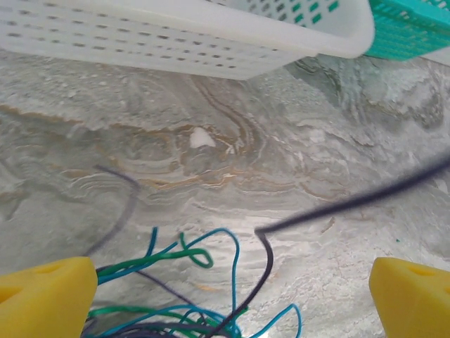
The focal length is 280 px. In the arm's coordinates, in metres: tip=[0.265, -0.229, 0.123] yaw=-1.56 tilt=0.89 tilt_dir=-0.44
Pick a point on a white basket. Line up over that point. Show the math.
White basket: at (116, 33)
Spot straight below the gripper: (155, 268)
Gap right in the image ≈ -0.048 m
Gap up in the image ≈ 0.120 m
Image right, in the arm's axes = (cos(yaw), sin(yaw)) = (cos(-1.56), sin(-1.56)) = (0.011, -1.000)
Image up, in the arm's axes = (-sin(yaw), cos(yaw)) = (1.000, 0.011)
Move = gap right * image right + gap up * image up = -0.048 * (0.011, -1.000) + 0.120 * (1.000, 0.011) = (0.119, 0.049) m
New position = tip + move = (0.265, -0.229) + (0.119, 0.049) = (0.384, -0.180) m
Distance to move = sqrt(0.119^2 + 0.049^2) = 0.129 m
Lined up to begin with (within 0.02 m)? 0.129 >= 0.02, so no
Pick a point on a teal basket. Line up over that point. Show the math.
Teal basket: at (411, 27)
Spot straight below the gripper: (155, 268)
Gap right in the image ≈ 0.210 m
Gap up in the image ≈ 0.224 m
Image right, in the arm's axes = (cos(yaw), sin(yaw)) = (cos(-1.56), sin(-1.56)) = (0.011, -1.000)
Image up, in the arm's axes = (-sin(yaw), cos(yaw)) = (1.000, 0.011)
Move = gap right * image right + gap up * image up = 0.210 * (0.011, -1.000) + 0.224 * (1.000, 0.011) = (0.226, -0.208) m
New position = tip + move = (0.265, -0.229) + (0.226, -0.208) = (0.491, -0.437) m
Distance to move = sqrt(0.226^2 + (-0.208)^2) = 0.307 m
Lined up to begin with (within 0.02 m)? 0.307 >= 0.02, so no
